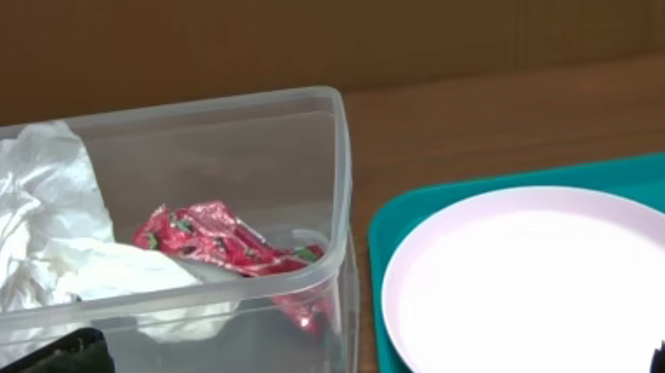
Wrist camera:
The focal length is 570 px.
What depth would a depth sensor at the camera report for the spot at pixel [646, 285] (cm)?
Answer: 30 centimetres
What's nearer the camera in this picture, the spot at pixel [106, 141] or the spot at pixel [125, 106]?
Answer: the spot at pixel [106, 141]
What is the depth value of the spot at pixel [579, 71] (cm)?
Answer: 57 centimetres
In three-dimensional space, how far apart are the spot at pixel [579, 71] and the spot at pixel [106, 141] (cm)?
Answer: 46 centimetres
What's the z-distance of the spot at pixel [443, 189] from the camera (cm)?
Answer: 40 centimetres
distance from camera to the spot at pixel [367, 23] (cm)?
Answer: 58 centimetres
